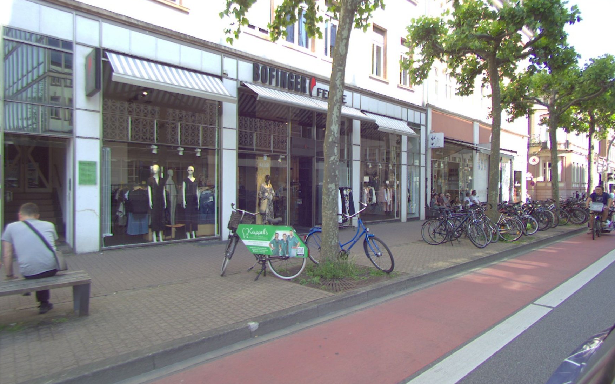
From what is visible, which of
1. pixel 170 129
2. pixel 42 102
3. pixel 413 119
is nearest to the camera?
pixel 42 102

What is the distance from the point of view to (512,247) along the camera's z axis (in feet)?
30.0

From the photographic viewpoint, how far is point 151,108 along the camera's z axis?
13.6m

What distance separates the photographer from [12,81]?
656 centimetres

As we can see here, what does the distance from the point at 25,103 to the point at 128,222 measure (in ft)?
11.2

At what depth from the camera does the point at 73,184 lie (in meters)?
7.30

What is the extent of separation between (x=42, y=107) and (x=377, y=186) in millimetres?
14791

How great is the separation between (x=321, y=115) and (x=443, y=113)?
771 centimetres

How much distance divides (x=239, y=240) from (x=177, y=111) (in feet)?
32.3

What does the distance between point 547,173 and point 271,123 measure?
3630 cm

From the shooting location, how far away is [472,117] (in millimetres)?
21181

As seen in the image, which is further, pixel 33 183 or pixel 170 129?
pixel 170 129

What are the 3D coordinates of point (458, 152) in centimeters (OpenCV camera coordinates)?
(977, -247, 2284)

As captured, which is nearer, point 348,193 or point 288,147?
point 288,147

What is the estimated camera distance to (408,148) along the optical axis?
56.2 ft

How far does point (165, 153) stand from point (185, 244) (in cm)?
1159

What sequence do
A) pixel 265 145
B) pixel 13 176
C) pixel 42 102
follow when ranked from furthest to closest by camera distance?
pixel 265 145
pixel 13 176
pixel 42 102

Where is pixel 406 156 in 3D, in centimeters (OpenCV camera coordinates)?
(452, -157, 1606)

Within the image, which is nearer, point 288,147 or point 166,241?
point 166,241

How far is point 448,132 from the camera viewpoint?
757 inches

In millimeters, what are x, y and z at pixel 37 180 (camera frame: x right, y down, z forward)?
(-9112, -393, 11436)

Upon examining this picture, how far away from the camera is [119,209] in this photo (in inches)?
357

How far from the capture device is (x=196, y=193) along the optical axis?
9520mm
